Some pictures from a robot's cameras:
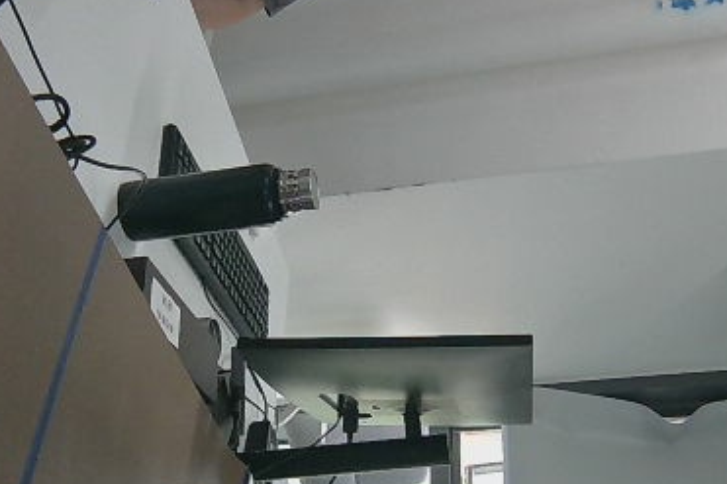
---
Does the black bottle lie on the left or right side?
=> left
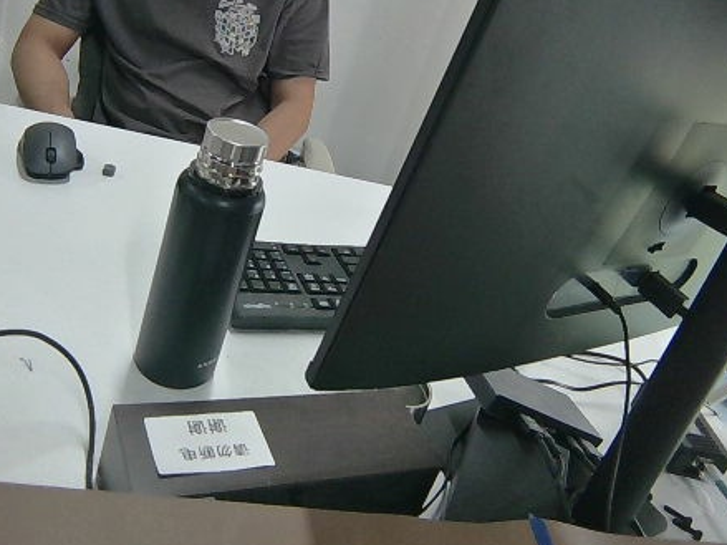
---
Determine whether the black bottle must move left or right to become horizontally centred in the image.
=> right
